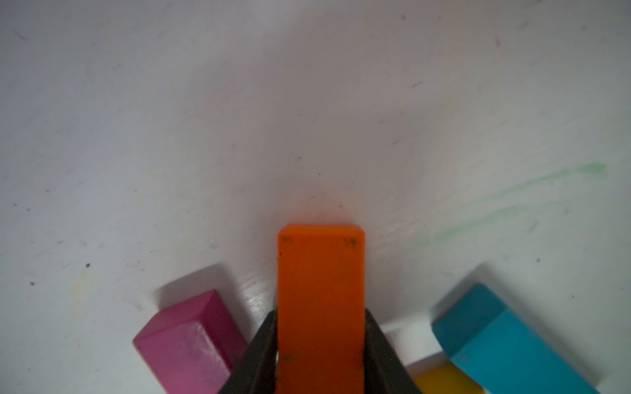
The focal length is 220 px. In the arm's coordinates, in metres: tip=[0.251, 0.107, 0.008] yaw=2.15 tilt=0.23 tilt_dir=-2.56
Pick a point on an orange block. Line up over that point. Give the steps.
Orange block: at (320, 252)
Going straight down, the gripper lands at: (316, 321)
Gap right in the image ≈ 0.002 m
Gap up in the image ≈ 0.038 m
Image right, in the arm's axes = (cos(yaw), sin(yaw)) = (cos(2.15), sin(2.15)) = (-0.547, 0.837)
Image up, in the arm's axes = (-sin(yaw), cos(yaw)) = (-0.837, -0.547)
Move = gap right × image right + gap up × image up = 0.002 × (-0.547, 0.837) + 0.038 × (-0.837, -0.547) = (-0.033, -0.019) m
New position = tip + move = (0.251, 0.107) + (-0.033, -0.019) = (0.218, 0.088) m
Distance to move = √((-0.033)² + (-0.019)²) = 0.038 m
Lined up already (within 0.02 m)? 0.038 ≥ 0.02, so no
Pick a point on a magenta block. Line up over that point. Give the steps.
Magenta block: at (191, 345)
Going straight down, the gripper lands at: (316, 321)
Gap right in the image ≈ -0.046 m
Gap up in the image ≈ 0.003 m
Image right, in the arm's axes = (cos(yaw), sin(yaw)) = (cos(2.15), sin(2.15)) = (-0.547, 0.837)
Image up, in the arm's axes = (-sin(yaw), cos(yaw)) = (-0.837, -0.547)
Move = gap right × image right + gap up × image up = -0.046 × (-0.547, 0.837) + 0.003 × (-0.837, -0.547) = (0.023, -0.040) m
New position = tip + move = (0.251, 0.107) + (0.023, -0.040) = (0.274, 0.067) m
Distance to move = √(0.023² + (-0.040)²) = 0.046 m
Lined up already (within 0.02 m)? 0.046 ≥ 0.02, so no
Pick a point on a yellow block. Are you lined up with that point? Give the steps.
Yellow block: at (443, 381)
Going straight down, the gripper lands at: (316, 321)
Gap right in the image ≈ 0.057 m
Gap up in the image ≈ -0.026 m
Image right, in the arm's axes = (cos(yaw), sin(yaw)) = (cos(2.15), sin(2.15)) = (-0.547, 0.837)
Image up, in the arm's axes = (-sin(yaw), cos(yaw)) = (-0.837, -0.547)
Move = gap right × image right + gap up × image up = 0.057 × (-0.547, 0.837) + (-0.026) × (-0.837, -0.547) = (-0.009, 0.062) m
New position = tip + move = (0.251, 0.107) + (-0.009, 0.062) = (0.242, 0.169) m
Distance to move = √((-0.009)² + 0.062²) = 0.063 m
Lined up (within 0.02 m)? 0.063 ≥ 0.02, so no
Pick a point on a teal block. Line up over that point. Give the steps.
Teal block: at (489, 342)
Going straight down, the gripper lands at: (316, 321)
Gap right in the image ≈ 0.063 m
Gap up in the image ≈ 0.004 m
Image right, in the arm's axes = (cos(yaw), sin(yaw)) = (cos(2.15), sin(2.15)) = (-0.547, 0.837)
Image up, in the arm's axes = (-sin(yaw), cos(yaw)) = (-0.837, -0.547)
Move = gap right × image right + gap up × image up = 0.063 × (-0.547, 0.837) + 0.004 × (-0.837, -0.547) = (-0.038, 0.051) m
New position = tip + move = (0.251, 0.107) + (-0.038, 0.051) = (0.213, 0.158) m
Distance to move = √((-0.038)² + 0.051²) = 0.064 m
Lined up already (within 0.02 m)? 0.064 ≥ 0.02, so no
